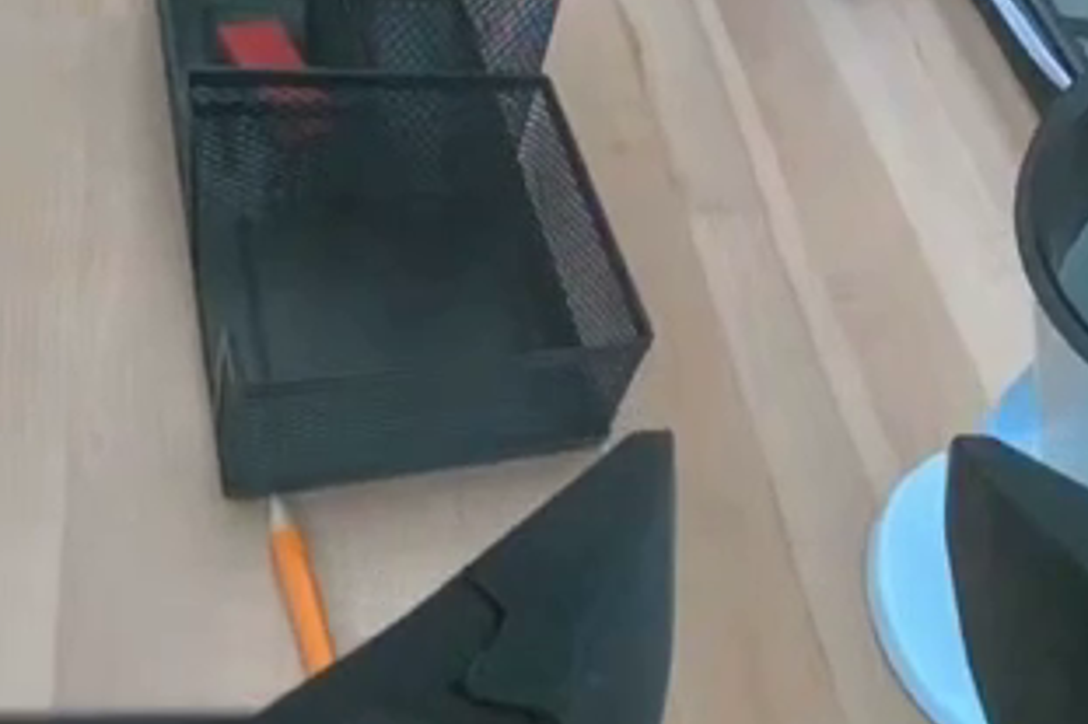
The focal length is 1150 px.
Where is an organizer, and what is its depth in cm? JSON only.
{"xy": [421, 313], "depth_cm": 33.6}
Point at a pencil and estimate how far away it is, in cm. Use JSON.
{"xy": [288, 547], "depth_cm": 28.0}
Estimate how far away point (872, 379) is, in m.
0.384
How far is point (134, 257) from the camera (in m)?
0.320
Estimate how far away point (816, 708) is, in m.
0.303
